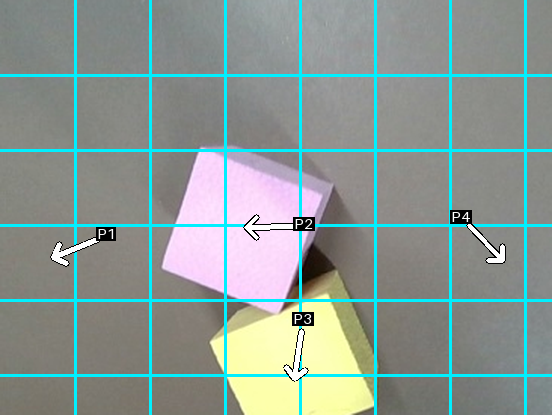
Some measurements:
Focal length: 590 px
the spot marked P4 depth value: 0.309m
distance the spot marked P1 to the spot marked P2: 0.150m
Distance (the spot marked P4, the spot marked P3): 0.131m
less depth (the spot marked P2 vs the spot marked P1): the spot marked P2
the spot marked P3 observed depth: 0.275m
